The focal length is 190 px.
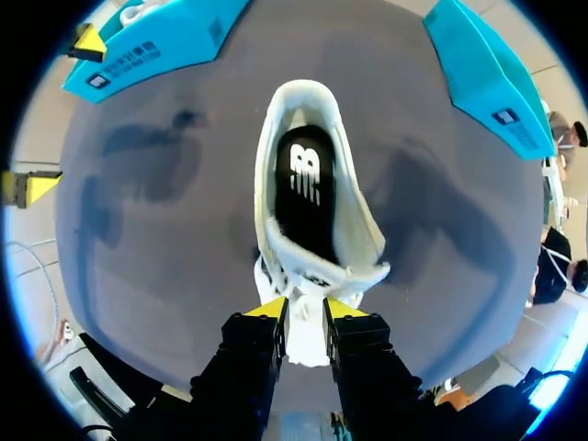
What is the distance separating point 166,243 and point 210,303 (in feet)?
0.34

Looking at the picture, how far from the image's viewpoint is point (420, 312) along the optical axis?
25.6 cm

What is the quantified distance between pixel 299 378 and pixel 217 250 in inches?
9.75

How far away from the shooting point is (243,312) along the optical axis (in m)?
0.23

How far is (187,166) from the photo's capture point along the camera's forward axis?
0.21m

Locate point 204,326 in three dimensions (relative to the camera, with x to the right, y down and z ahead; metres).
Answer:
(-0.152, 0.150, 0.231)

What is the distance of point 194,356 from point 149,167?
31.4 cm

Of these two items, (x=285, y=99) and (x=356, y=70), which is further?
(x=356, y=70)

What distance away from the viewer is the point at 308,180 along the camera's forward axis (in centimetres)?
18.0

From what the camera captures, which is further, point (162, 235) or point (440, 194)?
point (440, 194)

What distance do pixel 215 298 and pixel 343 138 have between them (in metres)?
0.24

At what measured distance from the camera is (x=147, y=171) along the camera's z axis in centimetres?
20.1

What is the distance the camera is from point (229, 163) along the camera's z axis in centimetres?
21.2

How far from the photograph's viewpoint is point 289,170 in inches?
7.04

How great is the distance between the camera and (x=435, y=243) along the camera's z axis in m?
0.24

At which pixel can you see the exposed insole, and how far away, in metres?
(303, 189), 0.182 metres

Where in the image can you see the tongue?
(305,324)

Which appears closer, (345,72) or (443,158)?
(345,72)

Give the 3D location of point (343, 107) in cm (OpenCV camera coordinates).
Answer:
(4.7, -15.3, 21.5)
